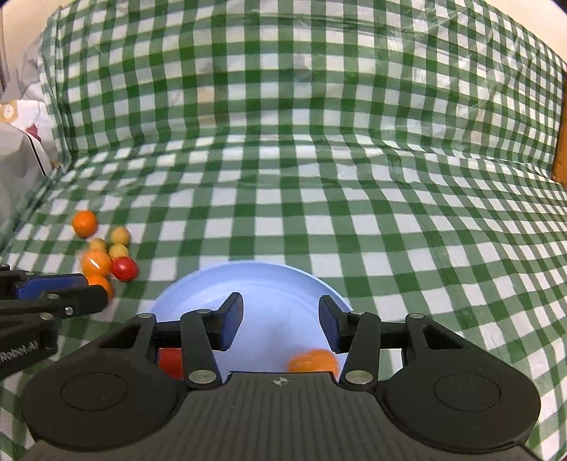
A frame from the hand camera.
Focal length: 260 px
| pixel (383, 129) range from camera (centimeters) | 50.1 |
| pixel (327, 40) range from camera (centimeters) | 39.9 |
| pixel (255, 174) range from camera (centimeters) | 40.5 |
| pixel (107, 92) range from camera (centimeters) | 40.5 |
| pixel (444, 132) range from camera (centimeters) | 48.4 |
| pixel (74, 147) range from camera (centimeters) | 45.5 |
